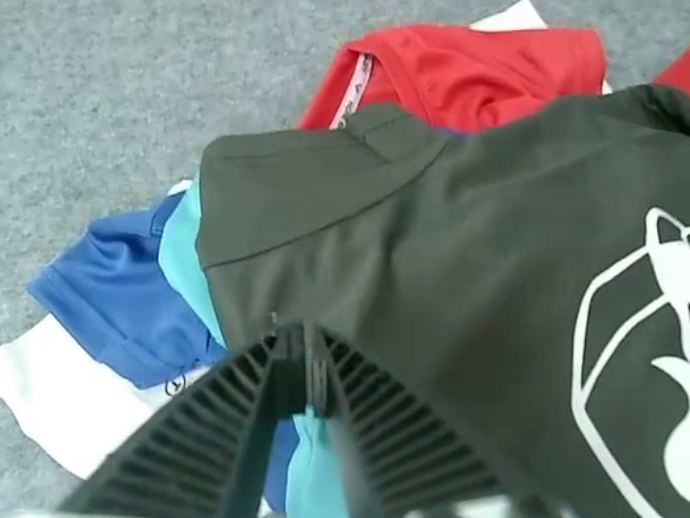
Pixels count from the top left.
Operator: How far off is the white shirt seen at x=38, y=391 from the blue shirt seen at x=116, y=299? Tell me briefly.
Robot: Roughly 0.057 m.
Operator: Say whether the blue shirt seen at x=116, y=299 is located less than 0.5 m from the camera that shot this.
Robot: yes
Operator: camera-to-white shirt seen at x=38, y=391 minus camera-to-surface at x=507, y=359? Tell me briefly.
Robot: 0.063 m.
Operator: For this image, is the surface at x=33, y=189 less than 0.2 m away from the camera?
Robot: no
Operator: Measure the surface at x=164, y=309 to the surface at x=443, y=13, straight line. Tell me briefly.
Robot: My estimate is 0.272 m.
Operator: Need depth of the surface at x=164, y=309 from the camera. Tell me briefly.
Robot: It's about 0.296 m away.
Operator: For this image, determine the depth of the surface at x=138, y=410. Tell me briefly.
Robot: Maybe 0.286 m.
